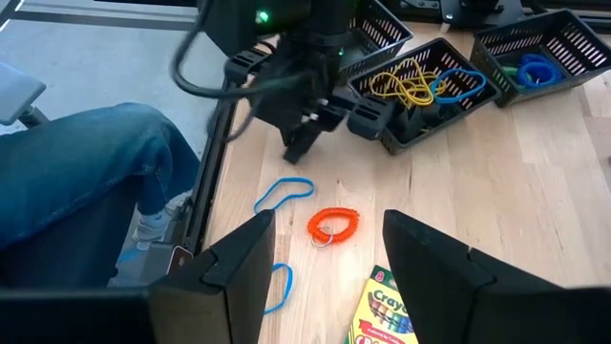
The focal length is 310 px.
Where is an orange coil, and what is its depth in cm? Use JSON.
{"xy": [329, 213], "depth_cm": 35.8}
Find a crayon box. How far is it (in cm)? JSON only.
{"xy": [380, 326], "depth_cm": 30.1}
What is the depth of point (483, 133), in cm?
41.0
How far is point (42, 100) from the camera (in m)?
1.468
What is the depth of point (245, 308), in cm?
7.1
